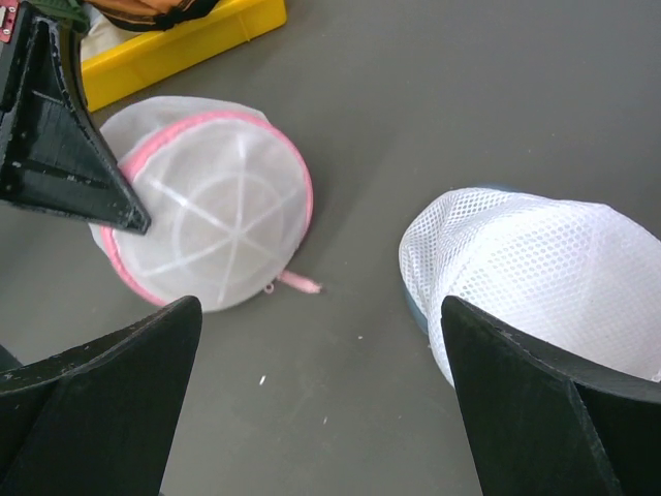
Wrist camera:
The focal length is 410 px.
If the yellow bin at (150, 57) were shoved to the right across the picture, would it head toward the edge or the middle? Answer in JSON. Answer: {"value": "the middle"}
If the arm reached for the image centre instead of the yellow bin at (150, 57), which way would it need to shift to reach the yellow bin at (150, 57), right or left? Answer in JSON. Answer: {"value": "left"}
